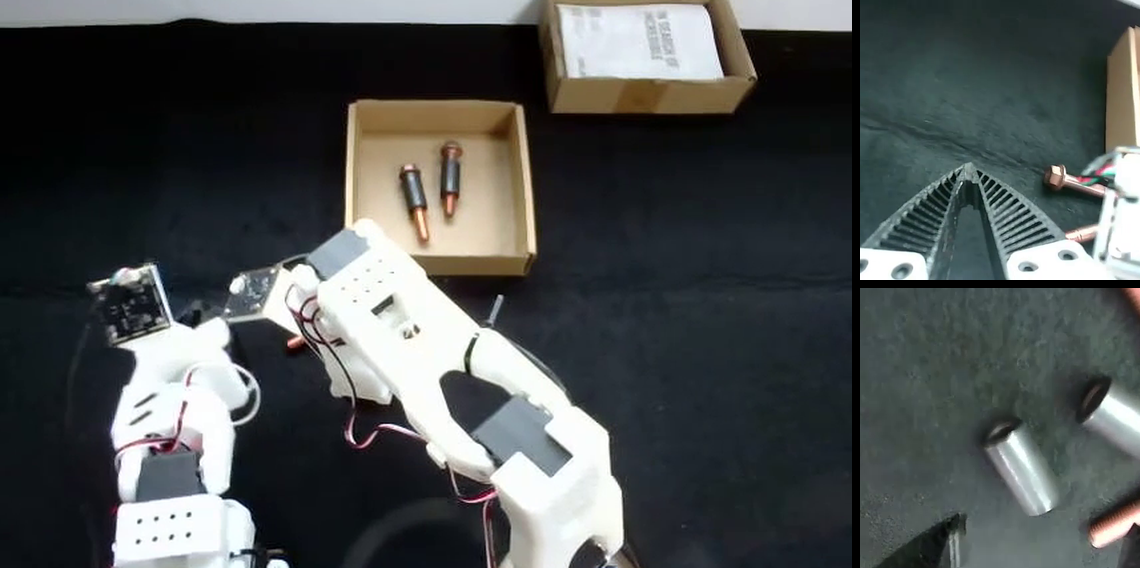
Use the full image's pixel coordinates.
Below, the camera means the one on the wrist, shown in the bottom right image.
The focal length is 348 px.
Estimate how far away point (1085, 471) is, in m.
0.15
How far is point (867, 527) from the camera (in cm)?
18.4
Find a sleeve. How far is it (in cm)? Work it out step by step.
Location: (1021, 466)
Edges: (996, 423), (1048, 510)
Size in the image = sqrt((1048 - 996)**2 + (510 - 423)**2) = 101 px
Actual size ~ 4.2 cm
Distance from the camera = focal length * actual size / size in the image = 348 * 4.2 / 101 = 14.5 cm
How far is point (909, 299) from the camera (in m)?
0.12
